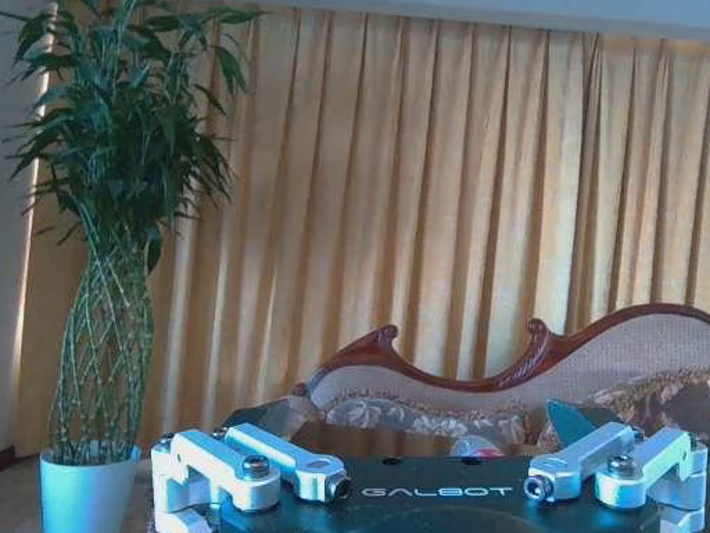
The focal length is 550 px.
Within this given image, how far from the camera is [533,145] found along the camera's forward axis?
258.0 centimetres

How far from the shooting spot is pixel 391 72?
2671 mm

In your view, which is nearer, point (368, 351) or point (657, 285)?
point (368, 351)

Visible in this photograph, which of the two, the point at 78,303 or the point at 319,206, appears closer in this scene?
the point at 78,303

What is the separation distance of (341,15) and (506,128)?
38.39 inches

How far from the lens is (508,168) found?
8.509 feet

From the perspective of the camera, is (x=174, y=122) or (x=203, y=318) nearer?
(x=174, y=122)

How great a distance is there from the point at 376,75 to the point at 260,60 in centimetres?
57.7

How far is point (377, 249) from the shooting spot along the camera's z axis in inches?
104.24

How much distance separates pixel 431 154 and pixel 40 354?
2136mm

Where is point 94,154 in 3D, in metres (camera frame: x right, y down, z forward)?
(-0.853, -0.367, 1.861)

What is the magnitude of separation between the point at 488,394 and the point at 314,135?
4.887 ft

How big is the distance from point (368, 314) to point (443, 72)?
4.020ft

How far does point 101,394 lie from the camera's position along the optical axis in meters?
2.051

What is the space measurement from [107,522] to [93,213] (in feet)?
3.620

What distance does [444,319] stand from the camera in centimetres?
259.0

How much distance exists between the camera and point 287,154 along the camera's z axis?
270.6 centimetres

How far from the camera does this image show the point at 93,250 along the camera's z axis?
6.647 feet

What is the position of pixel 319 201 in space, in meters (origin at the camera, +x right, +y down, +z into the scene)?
(-0.168, -0.313, 2.684)

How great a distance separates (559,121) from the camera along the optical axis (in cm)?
257.5

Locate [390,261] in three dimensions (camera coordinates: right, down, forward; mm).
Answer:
(174, -23, 2640)
